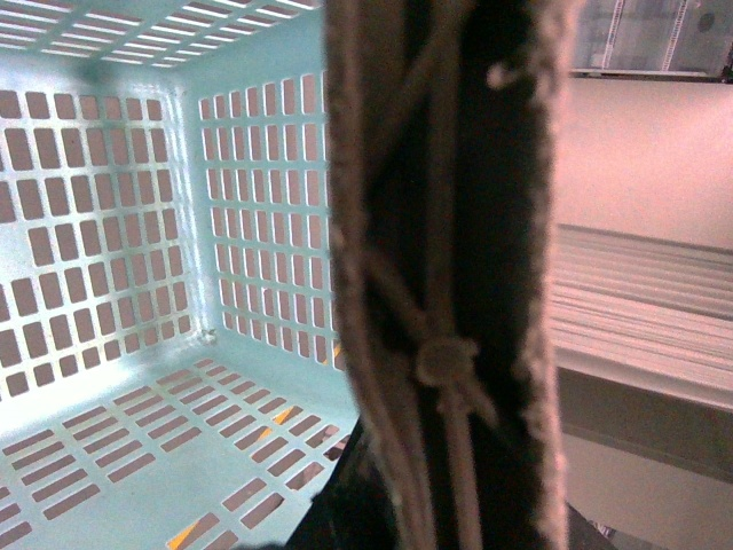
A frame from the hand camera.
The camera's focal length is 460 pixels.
the surface at 255,120 camera depth	10.6in.
depth reading for the surface at 125,249	11.6in.
the surface at 42,448 observed depth	10.3in.
depth reading for the surface at 246,141	10.9in.
the surface at 173,77 depth value	11.1in.
the surface at 234,427 distance from viewpoint	10.9in.
